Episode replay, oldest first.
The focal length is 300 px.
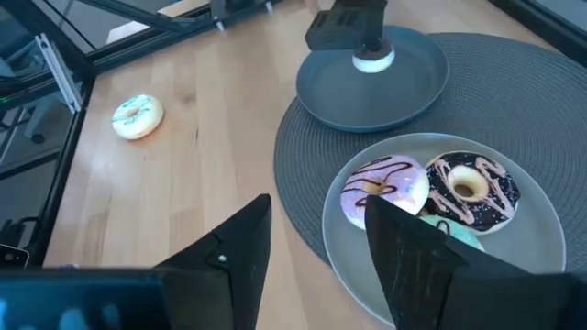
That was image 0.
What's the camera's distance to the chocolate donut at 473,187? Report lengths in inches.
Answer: around 10.7 inches
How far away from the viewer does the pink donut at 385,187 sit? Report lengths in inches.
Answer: around 10.7 inches
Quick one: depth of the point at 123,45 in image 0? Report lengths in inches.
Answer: around 25.6 inches
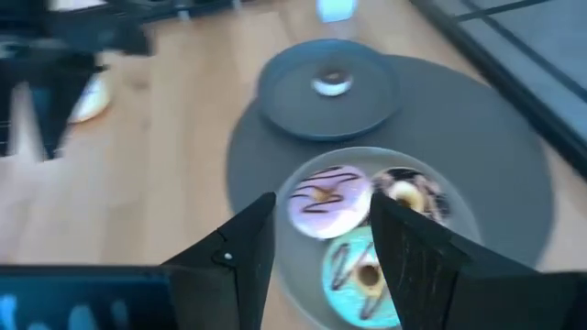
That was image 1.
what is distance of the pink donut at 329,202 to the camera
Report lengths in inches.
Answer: around 10.6 inches
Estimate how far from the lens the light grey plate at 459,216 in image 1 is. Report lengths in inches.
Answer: around 11.3 inches
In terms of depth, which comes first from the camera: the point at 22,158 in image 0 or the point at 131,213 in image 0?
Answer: the point at 131,213 in image 0
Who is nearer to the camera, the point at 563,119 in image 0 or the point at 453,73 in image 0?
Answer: the point at 563,119 in image 0
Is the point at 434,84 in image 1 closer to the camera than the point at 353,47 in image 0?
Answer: no
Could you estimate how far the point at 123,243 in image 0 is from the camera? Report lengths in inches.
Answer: around 14.9 inches
